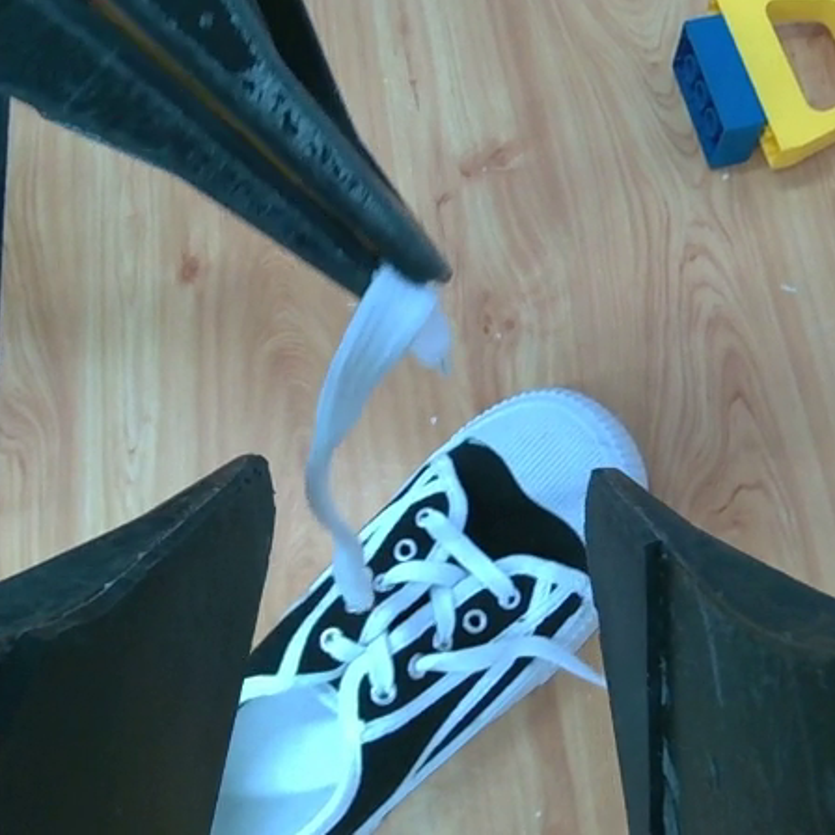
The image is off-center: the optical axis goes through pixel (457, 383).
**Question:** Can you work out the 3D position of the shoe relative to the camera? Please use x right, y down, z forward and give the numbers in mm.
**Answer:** [-27, 104, 276]

